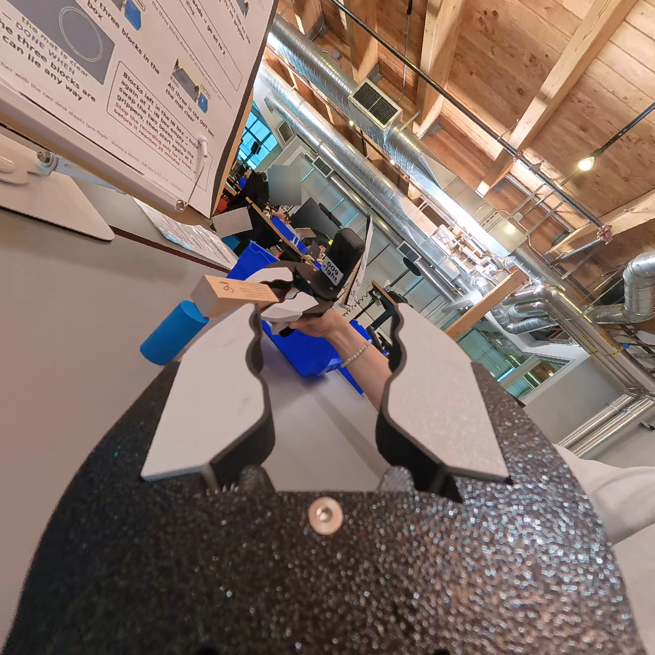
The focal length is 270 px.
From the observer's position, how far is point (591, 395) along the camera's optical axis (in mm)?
3393

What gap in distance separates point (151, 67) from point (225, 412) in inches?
14.14

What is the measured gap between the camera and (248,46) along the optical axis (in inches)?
13.91

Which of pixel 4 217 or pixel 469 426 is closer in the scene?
pixel 469 426

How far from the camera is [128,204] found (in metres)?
0.487

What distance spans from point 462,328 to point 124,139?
160.67 inches

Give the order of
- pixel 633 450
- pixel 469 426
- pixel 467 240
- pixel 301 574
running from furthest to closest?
pixel 467 240, pixel 633 450, pixel 469 426, pixel 301 574

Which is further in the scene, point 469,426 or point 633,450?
point 633,450

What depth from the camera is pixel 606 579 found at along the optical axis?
0.147 feet

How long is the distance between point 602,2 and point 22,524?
3.063 meters

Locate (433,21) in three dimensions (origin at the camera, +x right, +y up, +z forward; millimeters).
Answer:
(953, 2763, 2480)

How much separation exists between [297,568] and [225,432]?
0.112 feet

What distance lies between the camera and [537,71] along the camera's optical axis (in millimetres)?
2463

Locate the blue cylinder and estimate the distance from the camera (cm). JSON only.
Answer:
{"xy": [172, 333], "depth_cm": 24.9}

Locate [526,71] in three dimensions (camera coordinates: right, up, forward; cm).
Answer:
(183.7, 236.1, 253.1)

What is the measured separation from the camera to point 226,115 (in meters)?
0.356

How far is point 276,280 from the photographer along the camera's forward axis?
0.359 m

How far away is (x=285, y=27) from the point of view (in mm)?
3845
